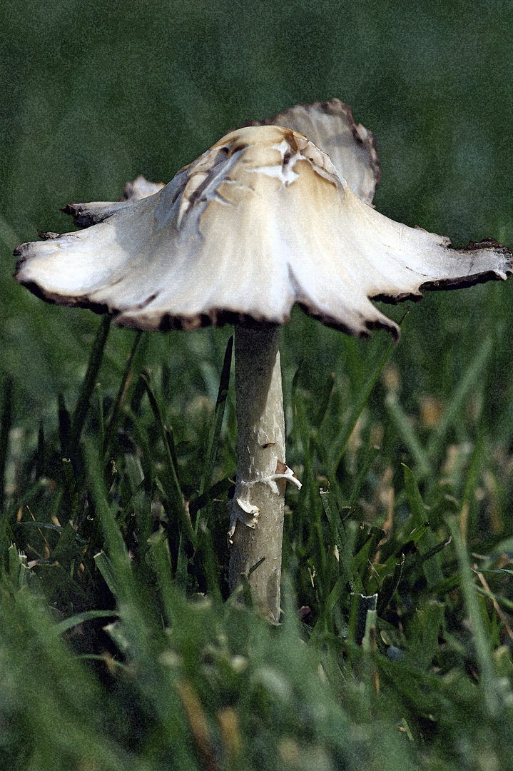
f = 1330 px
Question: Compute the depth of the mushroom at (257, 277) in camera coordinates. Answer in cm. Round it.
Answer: 22 cm.

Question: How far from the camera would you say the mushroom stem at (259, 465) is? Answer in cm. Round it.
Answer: 26 cm.

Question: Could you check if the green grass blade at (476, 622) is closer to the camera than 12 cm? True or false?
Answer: False.

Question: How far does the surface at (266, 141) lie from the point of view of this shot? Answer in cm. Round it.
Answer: 24 cm.

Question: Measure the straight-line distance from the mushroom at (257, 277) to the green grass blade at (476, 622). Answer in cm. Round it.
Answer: 7 cm.

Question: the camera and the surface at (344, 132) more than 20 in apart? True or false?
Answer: False.

